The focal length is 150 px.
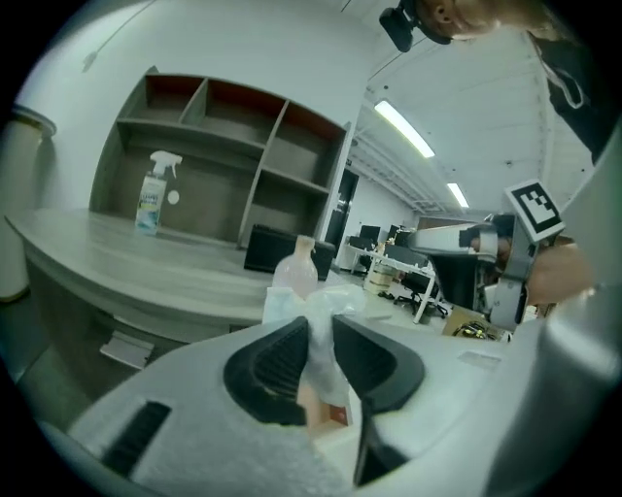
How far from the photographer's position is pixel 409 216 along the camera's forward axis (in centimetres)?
442.8

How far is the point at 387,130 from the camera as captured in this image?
188.8cm

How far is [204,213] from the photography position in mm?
458

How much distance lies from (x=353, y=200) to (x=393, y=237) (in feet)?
5.191

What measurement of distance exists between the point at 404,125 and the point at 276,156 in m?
1.846

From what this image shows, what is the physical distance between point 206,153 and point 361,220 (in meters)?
3.817

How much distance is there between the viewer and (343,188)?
3608 mm

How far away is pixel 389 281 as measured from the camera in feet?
8.706

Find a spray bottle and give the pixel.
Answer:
[151, 193]

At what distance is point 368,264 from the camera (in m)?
3.589

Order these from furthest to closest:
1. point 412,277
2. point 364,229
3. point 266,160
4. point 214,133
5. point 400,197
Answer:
point 400,197 > point 364,229 > point 412,277 > point 266,160 > point 214,133

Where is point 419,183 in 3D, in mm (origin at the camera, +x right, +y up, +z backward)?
(2600, 1577, -2968)

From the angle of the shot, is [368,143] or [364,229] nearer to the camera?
[368,143]

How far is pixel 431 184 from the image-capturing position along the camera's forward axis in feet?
9.468

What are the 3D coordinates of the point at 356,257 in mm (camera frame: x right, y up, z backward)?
(1149, -256, -3815)

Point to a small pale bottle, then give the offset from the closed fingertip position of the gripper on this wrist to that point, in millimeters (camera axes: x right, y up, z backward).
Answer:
[296,267], offset (-35, 21, -130)

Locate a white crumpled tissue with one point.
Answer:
[313,319]

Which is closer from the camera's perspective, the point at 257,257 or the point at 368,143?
the point at 257,257

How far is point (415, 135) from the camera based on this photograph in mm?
1364

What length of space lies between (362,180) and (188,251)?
13.580 ft
